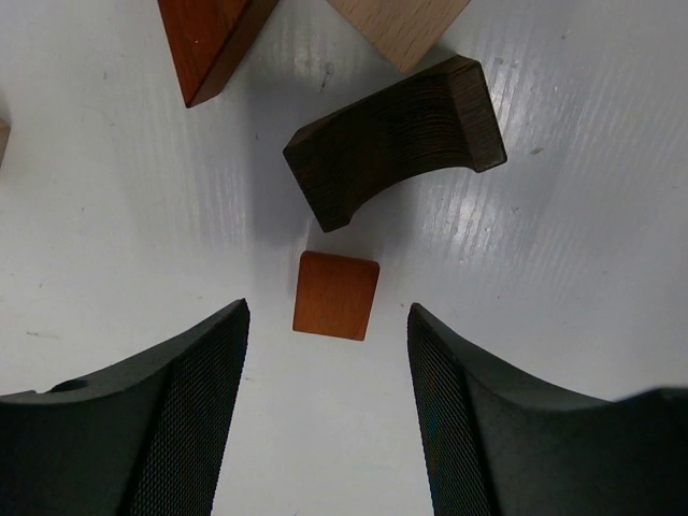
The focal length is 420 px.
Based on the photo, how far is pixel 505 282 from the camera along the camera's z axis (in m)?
0.174

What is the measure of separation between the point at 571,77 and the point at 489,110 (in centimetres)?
4.3

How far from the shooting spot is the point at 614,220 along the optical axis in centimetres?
15.7

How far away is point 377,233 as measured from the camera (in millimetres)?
166

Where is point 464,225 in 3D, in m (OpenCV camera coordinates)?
(0.047, -0.014, 0.162)

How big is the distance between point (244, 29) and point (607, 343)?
0.190m

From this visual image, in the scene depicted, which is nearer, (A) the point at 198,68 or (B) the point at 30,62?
(A) the point at 198,68

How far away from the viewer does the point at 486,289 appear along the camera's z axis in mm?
176

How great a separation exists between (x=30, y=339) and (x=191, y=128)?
0.146 m

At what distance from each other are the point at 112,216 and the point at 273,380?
0.106m

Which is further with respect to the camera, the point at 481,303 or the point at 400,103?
the point at 481,303

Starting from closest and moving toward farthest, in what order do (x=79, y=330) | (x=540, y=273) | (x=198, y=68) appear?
(x=198, y=68)
(x=540, y=273)
(x=79, y=330)

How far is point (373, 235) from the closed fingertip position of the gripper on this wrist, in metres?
0.037

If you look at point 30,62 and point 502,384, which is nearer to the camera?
point 502,384

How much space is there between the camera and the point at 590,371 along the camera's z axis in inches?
7.66

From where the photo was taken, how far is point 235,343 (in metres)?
0.136

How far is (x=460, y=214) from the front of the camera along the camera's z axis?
0.160m

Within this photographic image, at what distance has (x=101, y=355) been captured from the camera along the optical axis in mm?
210

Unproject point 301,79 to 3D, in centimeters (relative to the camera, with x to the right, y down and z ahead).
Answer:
(-1.4, -6.1, 14.0)

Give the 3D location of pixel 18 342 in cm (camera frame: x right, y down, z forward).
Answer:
(-16.3, 4.1, 21.0)

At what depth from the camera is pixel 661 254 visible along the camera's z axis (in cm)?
16.3

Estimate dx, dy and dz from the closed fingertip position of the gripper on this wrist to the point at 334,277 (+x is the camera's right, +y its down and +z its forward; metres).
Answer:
(0.003, -0.011, 0.008)

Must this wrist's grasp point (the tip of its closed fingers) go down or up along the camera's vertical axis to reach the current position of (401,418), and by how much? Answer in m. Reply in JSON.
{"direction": "down", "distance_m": 0.065}

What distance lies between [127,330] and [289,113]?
132 millimetres

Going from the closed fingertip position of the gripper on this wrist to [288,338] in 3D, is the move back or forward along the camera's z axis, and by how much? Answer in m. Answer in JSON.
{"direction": "forward", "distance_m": 0.047}

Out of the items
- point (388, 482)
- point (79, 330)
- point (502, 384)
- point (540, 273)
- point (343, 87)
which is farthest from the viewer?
point (388, 482)

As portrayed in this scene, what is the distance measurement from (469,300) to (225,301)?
4.20 inches
